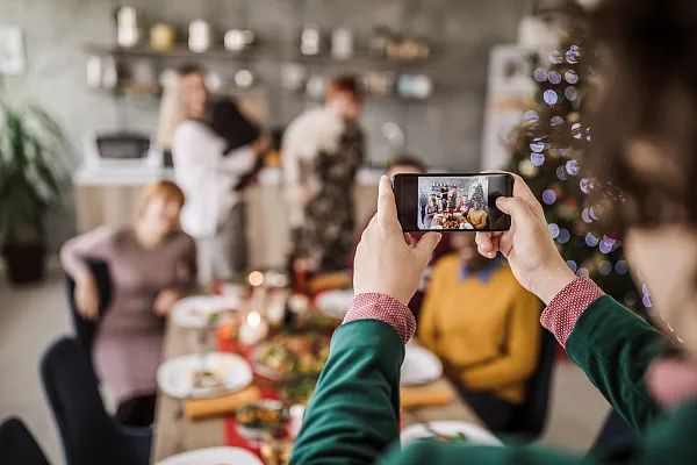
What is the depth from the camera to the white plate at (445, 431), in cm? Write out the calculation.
Edge pixels: (400, 439), (500, 439)
Actual size across the line of sight ≈ 23.6 cm
Size in pixels = 500 - 400 = 100 px
Focal length ≈ 650 px
Depth = focal length · actual size / size in pixels = 650 · 23.6 / 100 = 153.4 cm
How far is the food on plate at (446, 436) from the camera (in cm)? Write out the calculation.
Edge pixels: (419, 438), (467, 438)
Actual size across the line of sight ≈ 10.9 cm
Size in pixels = 467 - 419 = 48 px
Depth = focal length · actual size / size in pixels = 650 · 10.9 / 48 = 147.6 cm
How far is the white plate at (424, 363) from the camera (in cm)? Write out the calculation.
Edge pixels: (412, 342), (412, 385)
Actual size across the line of sight ≈ 12.9 cm
Size in pixels = 385 - 342 = 43 px
Depth = focal length · actual size / size in pixels = 650 · 12.9 / 43 = 195.0 cm
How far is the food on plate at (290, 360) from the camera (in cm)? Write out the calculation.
Edge pixels: (251, 360), (328, 354)
Actual size across the line of sight ≈ 23.1 cm
Size in pixels = √((328 - 251)² + (360 - 354)²) = 77 px
Depth = focal length · actual size / size in pixels = 650 · 23.1 / 77 = 195.0 cm
